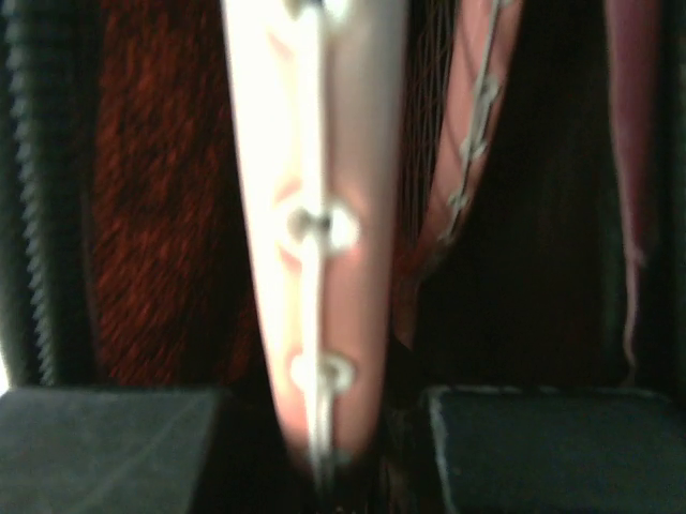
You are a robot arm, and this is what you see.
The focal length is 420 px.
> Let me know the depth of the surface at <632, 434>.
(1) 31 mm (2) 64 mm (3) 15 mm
(1) 31 mm
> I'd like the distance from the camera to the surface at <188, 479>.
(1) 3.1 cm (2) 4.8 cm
(1) 3.1 cm
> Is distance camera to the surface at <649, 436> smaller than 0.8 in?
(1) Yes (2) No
(2) No
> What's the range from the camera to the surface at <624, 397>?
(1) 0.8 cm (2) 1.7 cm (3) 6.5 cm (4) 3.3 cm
(4) 3.3 cm
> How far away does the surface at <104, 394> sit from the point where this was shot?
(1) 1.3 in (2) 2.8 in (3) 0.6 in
(1) 1.3 in
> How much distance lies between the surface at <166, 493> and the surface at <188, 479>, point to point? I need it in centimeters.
0.2 cm.
